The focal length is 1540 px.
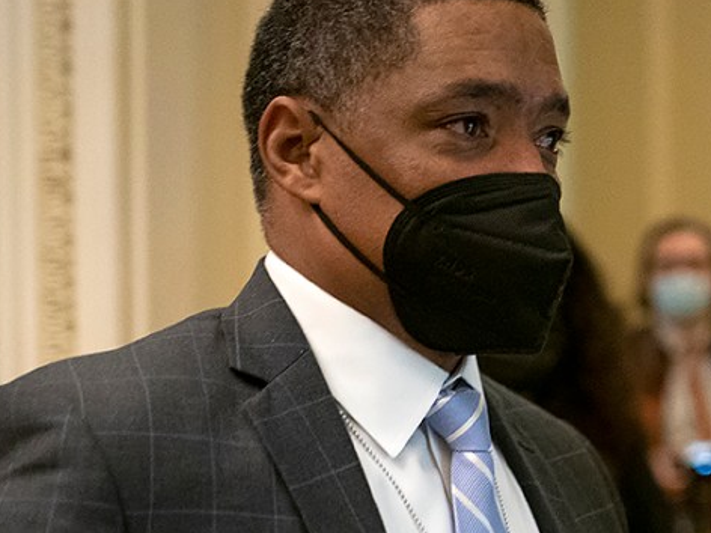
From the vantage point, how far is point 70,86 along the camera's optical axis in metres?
3.27

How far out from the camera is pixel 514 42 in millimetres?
1525

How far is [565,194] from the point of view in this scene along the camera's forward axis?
6.06m

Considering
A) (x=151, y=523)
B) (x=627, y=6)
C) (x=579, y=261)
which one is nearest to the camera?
(x=151, y=523)

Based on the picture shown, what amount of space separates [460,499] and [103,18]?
202 centimetres

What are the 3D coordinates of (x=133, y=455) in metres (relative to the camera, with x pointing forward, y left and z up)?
(1.36, 0.20, -0.17)

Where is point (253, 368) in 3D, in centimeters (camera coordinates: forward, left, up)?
(149, 10, -10)

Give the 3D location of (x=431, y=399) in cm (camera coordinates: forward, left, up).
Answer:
(153, -8, -13)

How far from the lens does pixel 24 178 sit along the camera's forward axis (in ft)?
10.7

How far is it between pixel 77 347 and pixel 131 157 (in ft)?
1.37

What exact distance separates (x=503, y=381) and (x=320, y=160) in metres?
1.45

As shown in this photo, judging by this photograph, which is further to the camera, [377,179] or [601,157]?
[601,157]

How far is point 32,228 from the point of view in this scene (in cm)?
327

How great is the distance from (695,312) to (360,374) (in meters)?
2.97

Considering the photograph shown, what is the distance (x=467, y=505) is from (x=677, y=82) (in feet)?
14.8

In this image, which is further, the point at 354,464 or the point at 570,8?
the point at 570,8

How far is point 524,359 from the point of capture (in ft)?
9.74

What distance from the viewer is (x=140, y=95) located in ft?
10.8

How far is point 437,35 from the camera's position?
1.52 m

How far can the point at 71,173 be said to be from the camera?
326cm

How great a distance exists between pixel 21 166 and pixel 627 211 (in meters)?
3.17

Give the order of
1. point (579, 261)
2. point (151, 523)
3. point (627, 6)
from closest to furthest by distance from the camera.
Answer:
point (151, 523)
point (579, 261)
point (627, 6)

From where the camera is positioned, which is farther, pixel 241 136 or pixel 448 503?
pixel 241 136
